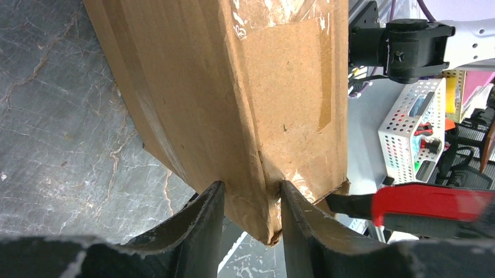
Operator: remaining gripper advance to the cardboard box at (229, 68)?
Robot: 1 centimeter
Operator: Is the gripper pointing at the cardboard box at (229, 68) tightly enough, meaning within 2.8 centimeters? Return a boolean.
Robot: false
